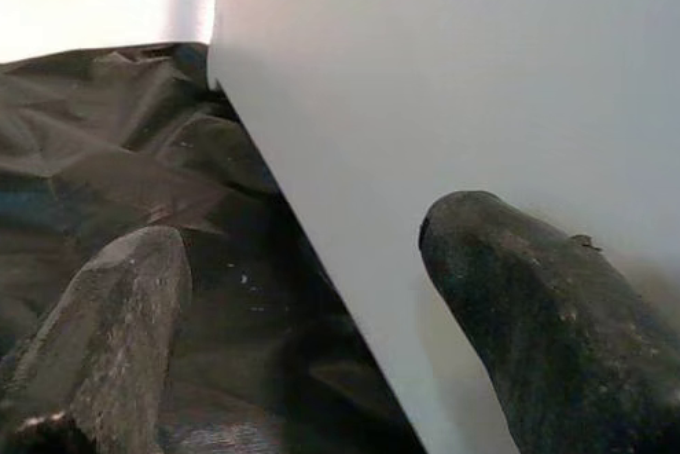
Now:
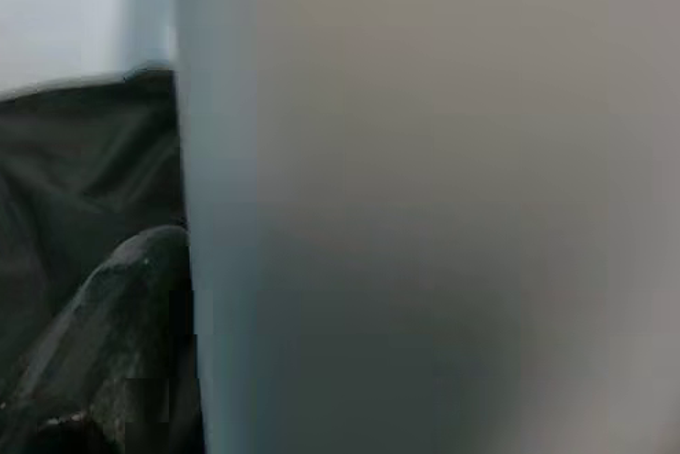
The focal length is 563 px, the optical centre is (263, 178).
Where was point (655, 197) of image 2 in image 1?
out of view
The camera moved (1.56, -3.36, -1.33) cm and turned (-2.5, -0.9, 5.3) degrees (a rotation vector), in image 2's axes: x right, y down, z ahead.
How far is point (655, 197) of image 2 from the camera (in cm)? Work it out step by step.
Match in image 1: out of view, so can't triangulate
Estimated depth ≈ 10.7 cm
